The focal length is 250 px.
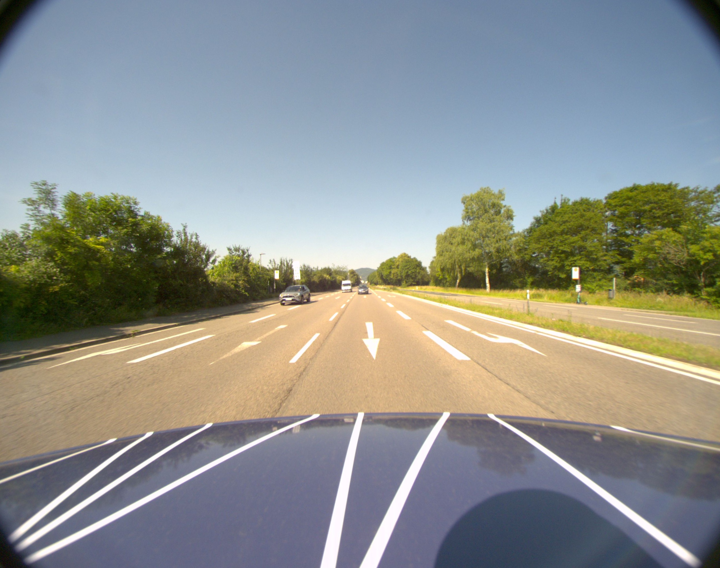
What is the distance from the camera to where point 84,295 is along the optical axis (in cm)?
985

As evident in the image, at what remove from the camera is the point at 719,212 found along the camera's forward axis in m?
25.1

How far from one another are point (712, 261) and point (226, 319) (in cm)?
3738

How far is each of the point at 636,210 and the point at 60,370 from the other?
44415 millimetres

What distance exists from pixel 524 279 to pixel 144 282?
50524mm

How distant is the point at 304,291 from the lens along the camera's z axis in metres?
22.2

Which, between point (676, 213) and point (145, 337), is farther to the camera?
point (676, 213)

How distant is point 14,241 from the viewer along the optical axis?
10116 mm

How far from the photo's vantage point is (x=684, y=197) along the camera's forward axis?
24.6 meters

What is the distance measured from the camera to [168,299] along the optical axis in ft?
51.4

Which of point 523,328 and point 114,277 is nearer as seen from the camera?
point 523,328

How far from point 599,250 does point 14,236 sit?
46.6 meters

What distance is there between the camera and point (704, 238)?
66.6ft

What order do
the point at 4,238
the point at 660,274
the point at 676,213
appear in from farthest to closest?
the point at 676,213, the point at 660,274, the point at 4,238

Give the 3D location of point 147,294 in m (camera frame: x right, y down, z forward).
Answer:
(-10.89, 0.40, 12.89)

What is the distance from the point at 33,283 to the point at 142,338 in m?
3.54

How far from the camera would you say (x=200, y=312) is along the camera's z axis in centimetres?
1612

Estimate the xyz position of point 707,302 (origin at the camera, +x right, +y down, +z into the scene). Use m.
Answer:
(28.56, 1.29, 20.84)

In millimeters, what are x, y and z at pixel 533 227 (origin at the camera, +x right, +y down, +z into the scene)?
(28641, -9928, 42127)

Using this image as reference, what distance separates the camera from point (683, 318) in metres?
14.2

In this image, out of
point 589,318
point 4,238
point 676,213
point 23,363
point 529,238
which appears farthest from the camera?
point 529,238

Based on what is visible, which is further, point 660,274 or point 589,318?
point 660,274

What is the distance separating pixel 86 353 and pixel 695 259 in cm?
3738
